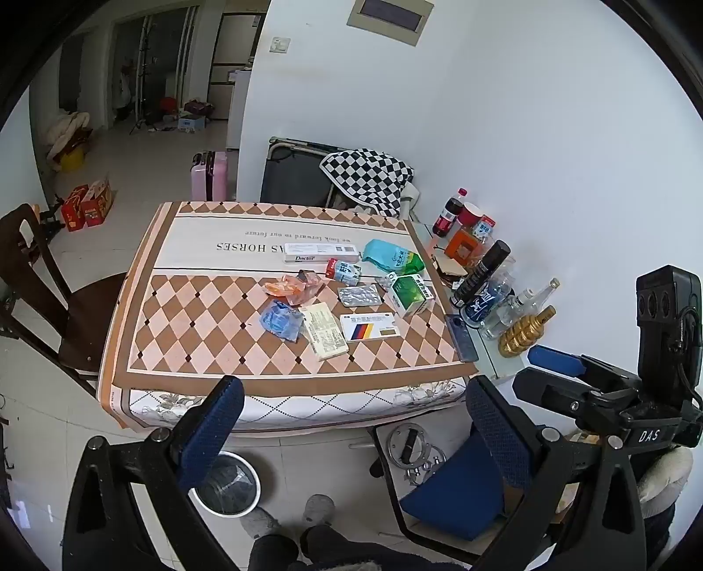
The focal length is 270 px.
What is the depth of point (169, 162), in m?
2.020
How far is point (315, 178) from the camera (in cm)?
135.5
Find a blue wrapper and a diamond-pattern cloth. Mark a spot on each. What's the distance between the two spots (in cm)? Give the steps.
Blue wrapper: pixel (281, 321), depth: about 56.5 cm
Diamond-pattern cloth: pixel (211, 334), depth: about 52.3 cm
Gap in the image plane: about 15.6 cm
Depth gap = 56.5 - 52.3 = 4.2 cm
Straight-line distance = sqrt(gap in the image plane^2 + depth gap^2) = sqrt(15.6^2 + 4.2^2) = 16.2 cm
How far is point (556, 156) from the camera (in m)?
0.562
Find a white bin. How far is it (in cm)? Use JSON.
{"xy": [226, 486], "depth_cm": 76.0}
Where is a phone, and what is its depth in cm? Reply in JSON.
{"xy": [462, 332], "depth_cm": 74.4}
